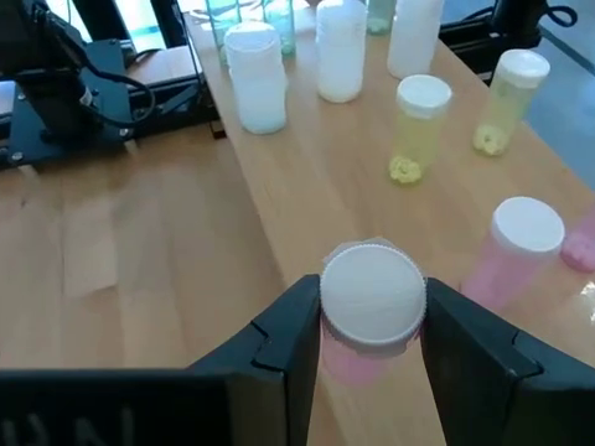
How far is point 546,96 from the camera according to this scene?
5.772 feet

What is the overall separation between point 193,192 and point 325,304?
1.213 ft

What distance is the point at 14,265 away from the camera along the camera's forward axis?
40.0 cm

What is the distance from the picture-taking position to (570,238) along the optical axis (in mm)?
199

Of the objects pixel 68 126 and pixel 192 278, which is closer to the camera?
pixel 192 278

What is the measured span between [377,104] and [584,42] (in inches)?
96.92

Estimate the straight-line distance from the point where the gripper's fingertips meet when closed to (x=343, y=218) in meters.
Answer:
0.122

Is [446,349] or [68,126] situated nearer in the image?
[446,349]

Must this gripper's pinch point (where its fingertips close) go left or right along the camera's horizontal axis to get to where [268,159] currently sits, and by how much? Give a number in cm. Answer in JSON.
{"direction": "left", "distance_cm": 3.9}

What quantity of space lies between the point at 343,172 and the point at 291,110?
0.227ft

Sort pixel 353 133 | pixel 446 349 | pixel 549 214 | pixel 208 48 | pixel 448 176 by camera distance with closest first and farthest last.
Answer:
pixel 446 349 < pixel 549 214 < pixel 448 176 < pixel 353 133 < pixel 208 48

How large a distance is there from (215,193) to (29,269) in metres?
0.183

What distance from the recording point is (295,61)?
0.322 meters

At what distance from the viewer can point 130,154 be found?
0.483 metres

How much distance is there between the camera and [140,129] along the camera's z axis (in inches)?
19.06

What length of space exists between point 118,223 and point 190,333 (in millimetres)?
150

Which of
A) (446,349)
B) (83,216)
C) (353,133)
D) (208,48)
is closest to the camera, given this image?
(446,349)

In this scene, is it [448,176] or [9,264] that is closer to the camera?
[448,176]

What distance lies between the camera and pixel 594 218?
0.180 m

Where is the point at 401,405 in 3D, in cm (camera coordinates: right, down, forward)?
(4.4, 7.8, 16.7)

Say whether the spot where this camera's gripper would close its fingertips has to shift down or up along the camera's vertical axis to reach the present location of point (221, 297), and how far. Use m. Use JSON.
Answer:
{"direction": "down", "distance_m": 0.047}

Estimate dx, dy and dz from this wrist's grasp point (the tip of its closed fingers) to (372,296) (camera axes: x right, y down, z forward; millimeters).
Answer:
(-3, -2, -13)

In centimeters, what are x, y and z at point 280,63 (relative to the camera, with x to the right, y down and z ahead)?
(-0.9, -9.5, 24.2)

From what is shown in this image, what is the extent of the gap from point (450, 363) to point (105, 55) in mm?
597

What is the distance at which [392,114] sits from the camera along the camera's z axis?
279 mm

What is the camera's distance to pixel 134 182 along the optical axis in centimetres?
45.5

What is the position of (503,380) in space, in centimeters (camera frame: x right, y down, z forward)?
(3.2, 2.4, 5.9)
